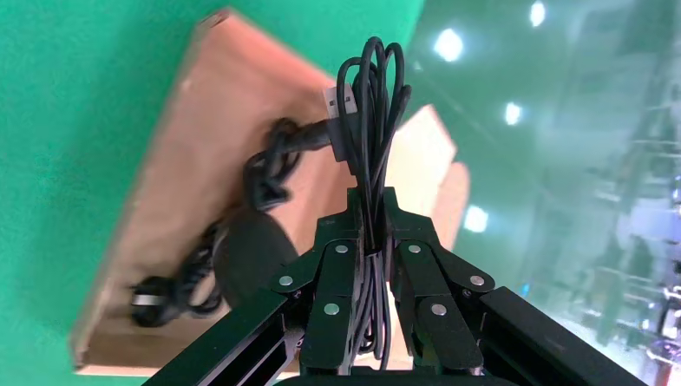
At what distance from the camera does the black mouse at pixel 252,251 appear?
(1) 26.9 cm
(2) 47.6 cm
(1)
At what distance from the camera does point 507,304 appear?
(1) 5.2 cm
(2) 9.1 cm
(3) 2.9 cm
(2)
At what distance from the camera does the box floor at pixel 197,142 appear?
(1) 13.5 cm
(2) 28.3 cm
(2)
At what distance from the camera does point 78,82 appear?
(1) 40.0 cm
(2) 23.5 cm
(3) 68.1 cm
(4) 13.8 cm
(2)
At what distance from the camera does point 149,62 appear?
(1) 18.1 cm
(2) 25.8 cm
(2)
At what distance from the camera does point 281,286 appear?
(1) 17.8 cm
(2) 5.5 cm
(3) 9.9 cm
(3)
